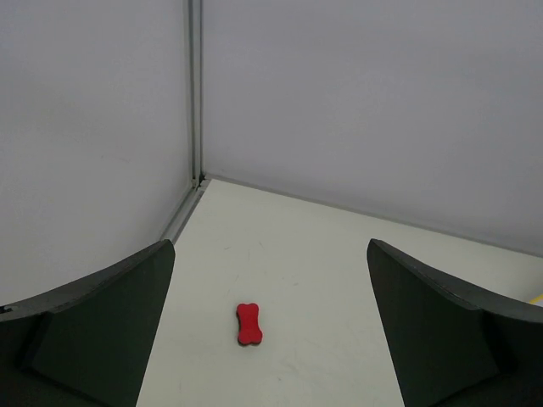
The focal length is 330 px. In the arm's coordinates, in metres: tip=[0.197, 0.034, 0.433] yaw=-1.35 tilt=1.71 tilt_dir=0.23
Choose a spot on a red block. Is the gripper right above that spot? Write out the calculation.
Red block: pixel (249, 335)
Spot straight below the gripper: below the picture
Error right in the picture: about 0.009 m
Error up in the picture: about 0.159 m
Picture right, in the arm's axes = (cos(yaw), sin(yaw)) = (cos(-1.35), sin(-1.35)) = (0.219, -0.976)
Picture up, in the arm's axes = (-sin(yaw), cos(yaw)) = (0.976, 0.219)
Move = error right * picture right + error up * picture up = 0.009 * (0.219, -0.976) + 0.159 * (0.976, 0.219) = (0.157, 0.026) m
Goal = tip + move = (0.197, 0.034) + (0.157, 0.026) = (0.354, 0.060) m
Length of the move = sqrt(0.157^2 + 0.026^2) = 0.159 m
Lined up (within 0.02 m)? 0.159 >= 0.02, so no
